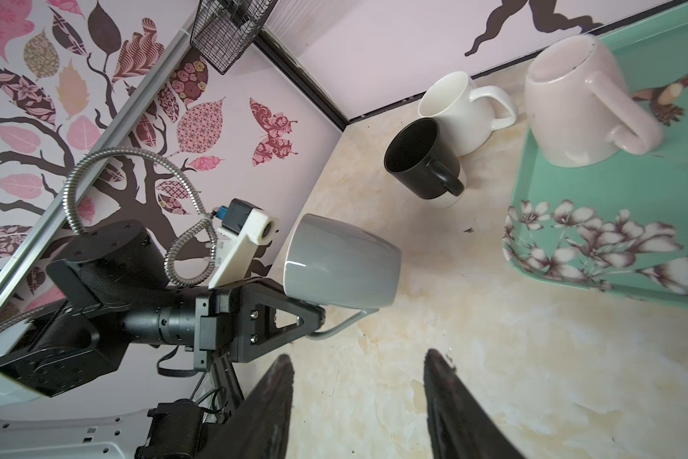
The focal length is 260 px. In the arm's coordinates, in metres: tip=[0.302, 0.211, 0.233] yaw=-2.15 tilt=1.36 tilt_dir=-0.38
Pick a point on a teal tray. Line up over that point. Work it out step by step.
Teal tray: pixel (623, 225)
Where the gripper would land: (535, 441)
Offset right in the image ≈ 0.139 m
Offset up in the image ≈ 0.127 m
Image right, in the arm's axes = (cos(yaw), sin(yaw)) = (cos(-2.15), sin(-2.15)) = (-0.547, -0.837)
Image up, in the arm's axes = (-sin(yaw), cos(yaw)) = (0.837, -0.547)
Move = offset right · image right + offset up · image up = 0.139 · (-0.547, -0.837) + 0.127 · (0.837, -0.547) = (0.030, -0.186) m
Goal = tip + move = (0.302, 0.211) + (0.030, -0.186) = (0.332, 0.025) m
Distance to move = √(0.030² + (-0.186)²) = 0.188 m
Lined up before moving (within 0.02 m)? 0.188 ≥ 0.02, so no
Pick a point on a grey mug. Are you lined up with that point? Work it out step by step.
Grey mug: pixel (342, 265)
Where the gripper would land: (535, 441)
Offset right in the image ≈ -0.058 m
Offset up in the image ≈ 0.100 m
Image right, in the arm's axes = (cos(yaw), sin(yaw)) = (cos(-2.15), sin(-2.15)) = (-0.547, -0.837)
Image up, in the arm's axes = (-sin(yaw), cos(yaw)) = (0.837, -0.547)
Move = offset right · image right + offset up · image up = -0.058 · (-0.547, -0.837) + 0.100 · (0.837, -0.547) = (0.115, -0.006) m
Goal = tip + move = (0.302, 0.211) + (0.115, -0.006) = (0.417, 0.205) m
Distance to move = √(0.115² + (-0.006)²) = 0.115 m
Lined up (within 0.02 m)? 0.115 ≥ 0.02, so no
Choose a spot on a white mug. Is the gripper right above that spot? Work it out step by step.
White mug: pixel (455, 102)
Where the gripper would land: (535, 441)
Offset right in the image ≈ 0.082 m (as if seen from straight overhead; perspective puts the point's pixel left of the landing spot)
Offset up in the image ≈ 0.320 m
Image right, in the arm's axes = (cos(yaw), sin(yaw)) = (cos(-2.15), sin(-2.15)) = (-0.547, -0.837)
Image up, in the arm's axes = (-sin(yaw), cos(yaw)) = (0.837, -0.547)
Move = offset right · image right + offset up · image up = 0.082 · (-0.547, -0.837) + 0.320 · (0.837, -0.547) = (0.223, -0.244) m
Goal = tip + move = (0.302, 0.211) + (0.223, -0.244) = (0.525, -0.033) m
Distance to move = √(0.223² + (-0.244)²) = 0.331 m
Lined up (within 0.02 m)? 0.331 ≥ 0.02, so no
